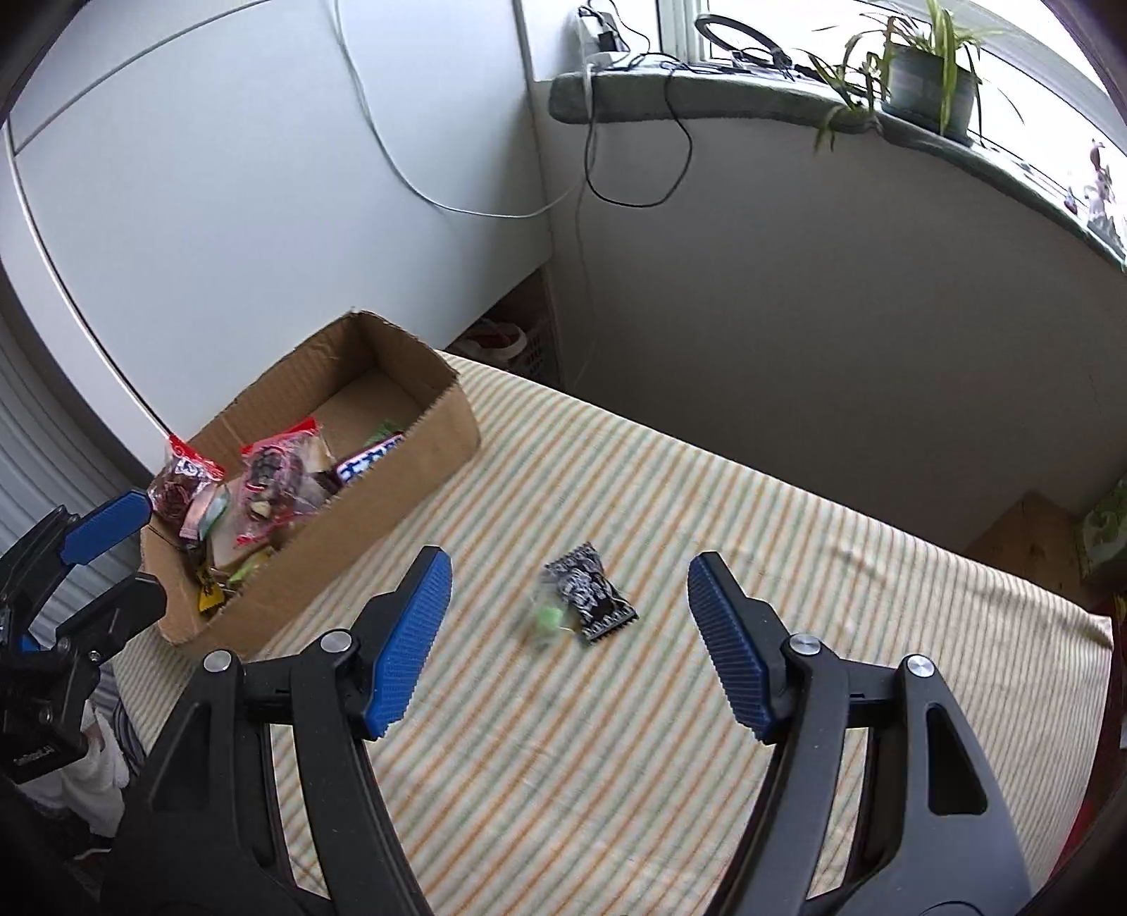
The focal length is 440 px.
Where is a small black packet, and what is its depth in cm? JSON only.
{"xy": [581, 580], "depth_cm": 21.8}
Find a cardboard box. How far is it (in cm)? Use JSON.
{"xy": [361, 373], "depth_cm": 35.4}
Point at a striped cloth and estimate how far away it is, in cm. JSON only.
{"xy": [569, 777], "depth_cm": 16.2}
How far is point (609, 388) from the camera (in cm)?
85.3
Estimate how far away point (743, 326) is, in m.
0.58
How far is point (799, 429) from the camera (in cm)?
64.0
